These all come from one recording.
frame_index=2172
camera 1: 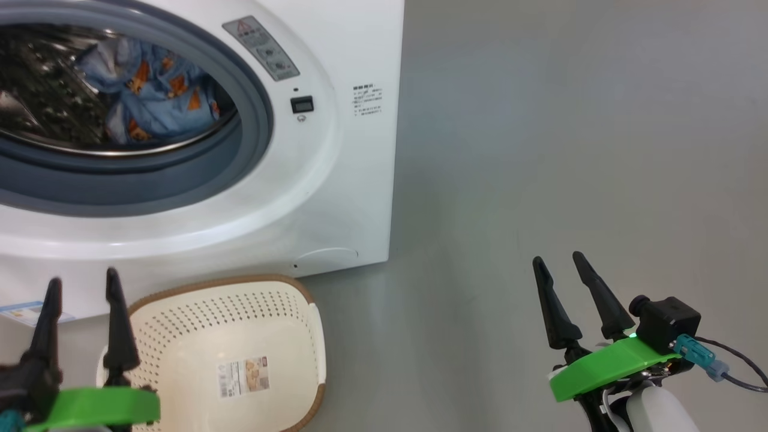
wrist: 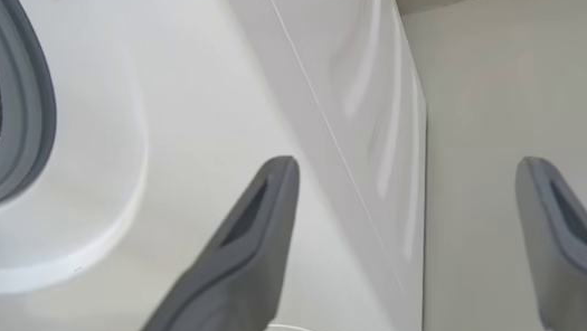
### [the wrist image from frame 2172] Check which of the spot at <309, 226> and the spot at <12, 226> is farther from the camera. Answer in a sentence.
Between the spot at <309, 226> and the spot at <12, 226>, the greater distance from the camera belongs to the spot at <12, 226>.

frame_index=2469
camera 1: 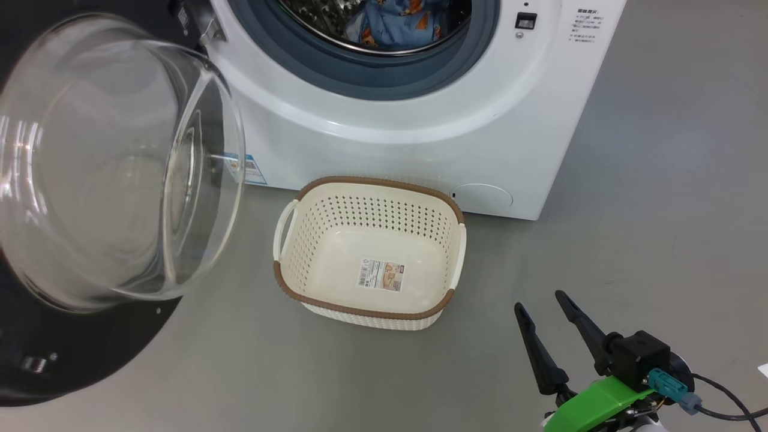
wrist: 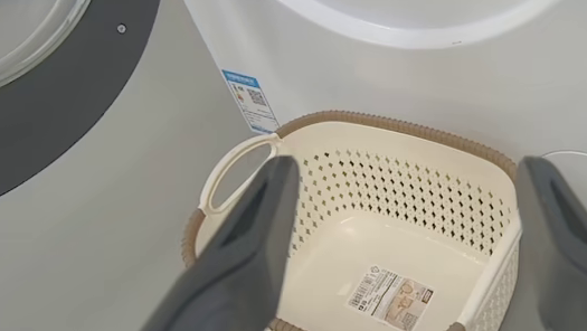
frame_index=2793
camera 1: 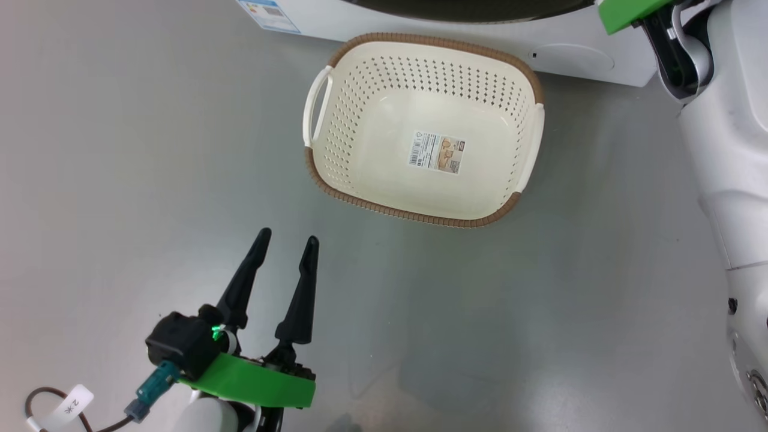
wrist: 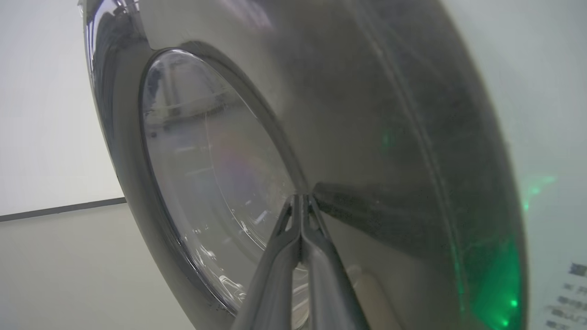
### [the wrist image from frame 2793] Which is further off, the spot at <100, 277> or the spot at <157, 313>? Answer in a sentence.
In terms of distance to the camera, between the spot at <100, 277> and the spot at <157, 313> the larger belongs to the spot at <100, 277>.

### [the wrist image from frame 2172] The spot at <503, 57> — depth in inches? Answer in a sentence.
The camera sees the spot at <503, 57> at a depth of 32.4 in.

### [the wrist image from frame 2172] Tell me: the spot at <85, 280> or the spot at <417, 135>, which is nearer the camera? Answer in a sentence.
Comparing how far the spot at <85, 280> and the spot at <417, 135> are from the camera, the nearer is the spot at <85, 280>.

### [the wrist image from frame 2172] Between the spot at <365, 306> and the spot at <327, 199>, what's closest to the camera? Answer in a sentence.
Between the spot at <365, 306> and the spot at <327, 199>, the one that comes first in depth is the spot at <327, 199>.

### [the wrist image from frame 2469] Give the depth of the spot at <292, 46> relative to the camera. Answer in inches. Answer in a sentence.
The spot at <292, 46> appears at a camera distance of 22.9 in.

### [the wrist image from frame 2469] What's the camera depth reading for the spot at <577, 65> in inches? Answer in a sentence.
Relative to the camera, the spot at <577, 65> sits at a depth of 14.7 in.

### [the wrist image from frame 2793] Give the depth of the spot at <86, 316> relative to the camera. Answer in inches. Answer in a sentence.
The z-distance from the camera to the spot at <86, 316> is 25.0 in.

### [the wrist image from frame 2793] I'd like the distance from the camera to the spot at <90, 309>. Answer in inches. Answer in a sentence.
The camera's distance to the spot at <90, 309> comes out to 26.0 in.

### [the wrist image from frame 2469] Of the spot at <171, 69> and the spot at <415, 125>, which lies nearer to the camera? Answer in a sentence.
Looking at the spot at <171, 69> and the spot at <415, 125>, the camera sits closer to the spot at <415, 125>.

